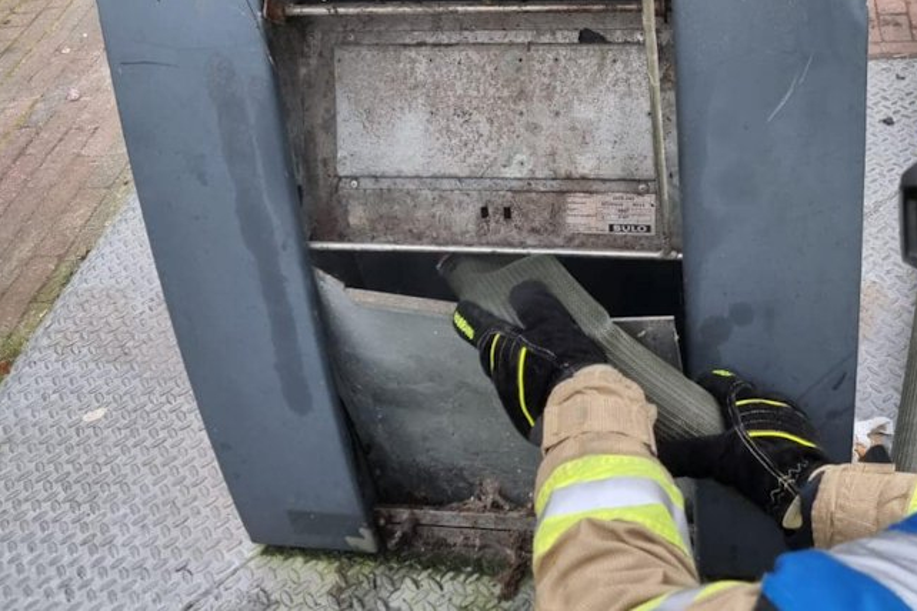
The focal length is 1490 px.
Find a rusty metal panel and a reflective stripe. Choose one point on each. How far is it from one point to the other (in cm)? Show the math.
Rusty metal panel: pixel (477, 130), depth ≈ 150.4 cm
Reflective stripe: pixel (610, 498), depth ≈ 128.5 cm
Difference in the image plane ≈ 36.2 cm
Depth difference = 150.4 − 128.5 = 21.9 cm
Straight-line distance = √(difference in the image plane² + depth difference²) = √(36.2² + 21.9²) = 42.3 cm
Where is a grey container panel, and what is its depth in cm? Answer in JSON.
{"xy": [773, 176], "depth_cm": 140.4}
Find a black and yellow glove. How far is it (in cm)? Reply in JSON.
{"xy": [752, 447], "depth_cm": 147.4}
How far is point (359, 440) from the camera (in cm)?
168.5
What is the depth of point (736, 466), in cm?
149.3
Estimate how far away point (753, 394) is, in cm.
150.4
